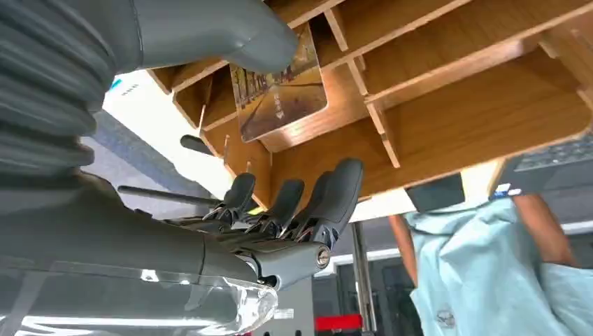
Taking 2 in as the threshold, is the spot at pixel x=501, y=32 beyond it from the camera? Yes.
From where the camera sits, does the spot at pixel x=349, y=120 lie nearer than the card at x=280, y=94? No.
Estimate the distance from the camera to the spot at pixel x=482, y=39. 5.6 in.
